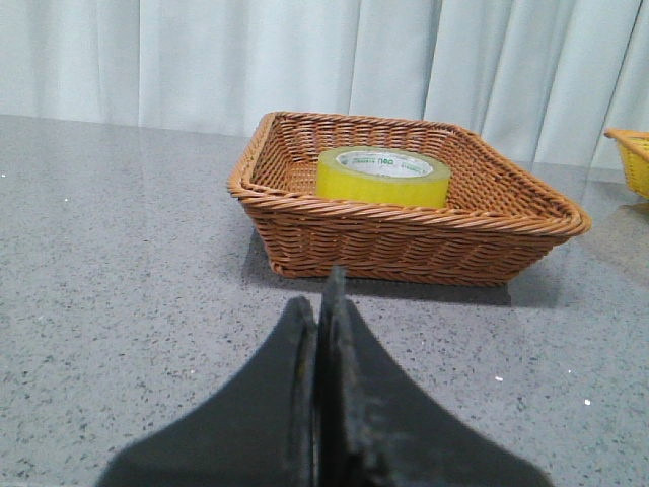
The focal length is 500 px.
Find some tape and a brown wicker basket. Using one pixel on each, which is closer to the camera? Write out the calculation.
Tape: pixel (392, 180), depth ~ 37.3 cm
Brown wicker basket: pixel (503, 218), depth ~ 31.2 cm
Compare the depths: 31.2 < 37.3
Closer: brown wicker basket
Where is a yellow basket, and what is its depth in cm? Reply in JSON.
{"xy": [632, 142], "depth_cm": 59.6}
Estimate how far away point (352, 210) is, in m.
0.302
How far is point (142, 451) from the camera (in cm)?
5.8
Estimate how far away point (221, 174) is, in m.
0.579
